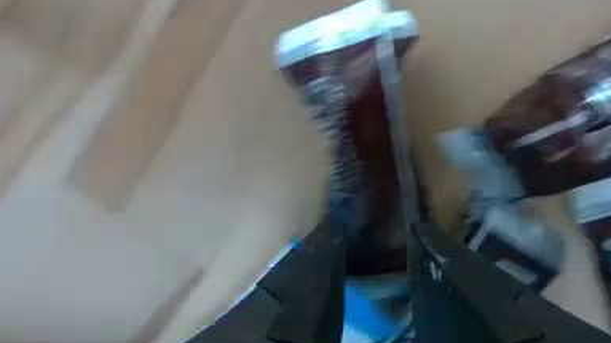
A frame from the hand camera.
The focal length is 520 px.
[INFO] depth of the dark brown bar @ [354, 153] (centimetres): 10.6
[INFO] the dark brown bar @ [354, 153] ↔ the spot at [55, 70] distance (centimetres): 7.7
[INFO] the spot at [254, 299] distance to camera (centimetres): 7.1
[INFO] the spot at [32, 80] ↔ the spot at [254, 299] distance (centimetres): 9.2
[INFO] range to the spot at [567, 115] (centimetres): 10.7
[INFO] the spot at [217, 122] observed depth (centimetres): 12.9
